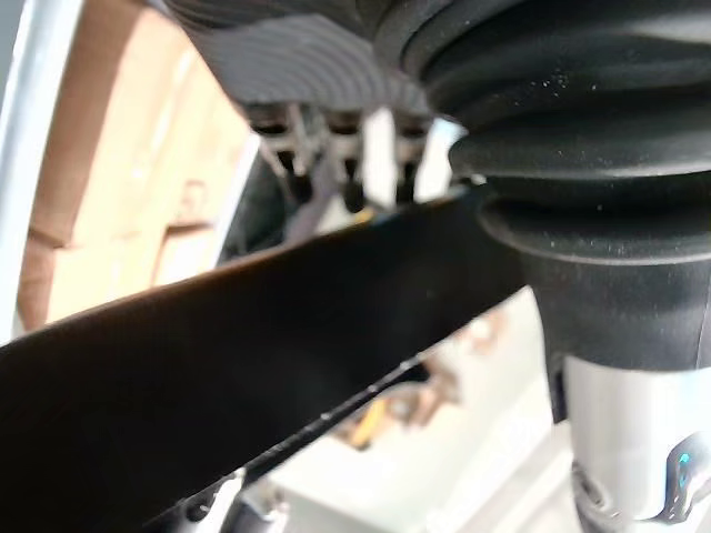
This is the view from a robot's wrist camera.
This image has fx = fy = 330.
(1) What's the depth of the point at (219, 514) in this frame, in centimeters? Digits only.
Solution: 10.2
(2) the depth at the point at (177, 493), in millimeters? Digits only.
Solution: 76
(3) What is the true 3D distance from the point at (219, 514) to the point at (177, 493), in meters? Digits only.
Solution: 0.035
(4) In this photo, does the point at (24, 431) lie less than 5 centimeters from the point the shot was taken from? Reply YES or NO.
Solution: NO
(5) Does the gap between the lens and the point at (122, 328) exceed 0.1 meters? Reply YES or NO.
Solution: NO
